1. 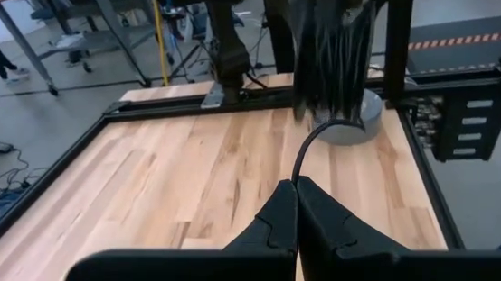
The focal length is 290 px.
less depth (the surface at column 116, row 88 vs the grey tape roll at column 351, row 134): The grey tape roll at column 351, row 134.
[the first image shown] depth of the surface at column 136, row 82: 309 cm.
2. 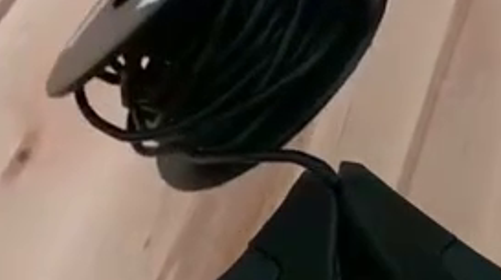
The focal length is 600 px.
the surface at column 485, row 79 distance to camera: 32 cm.
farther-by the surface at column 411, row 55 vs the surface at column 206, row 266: 4 cm.
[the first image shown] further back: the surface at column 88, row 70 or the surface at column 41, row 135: The surface at column 88, row 70.
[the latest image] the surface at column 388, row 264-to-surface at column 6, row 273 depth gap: 21 cm.
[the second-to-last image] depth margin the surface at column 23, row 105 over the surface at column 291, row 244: 317 cm.
